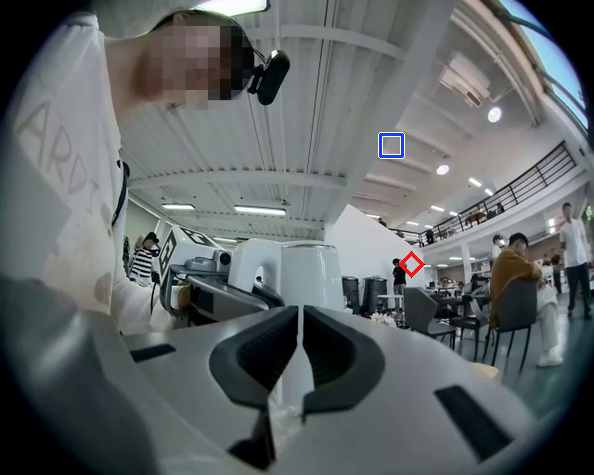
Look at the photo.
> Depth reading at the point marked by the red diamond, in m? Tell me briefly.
4.14 m, roughly.
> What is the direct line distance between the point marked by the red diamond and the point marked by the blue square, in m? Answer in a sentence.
They're about 4.43 m apart.
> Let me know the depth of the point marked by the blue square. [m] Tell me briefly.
About 4.15 m.
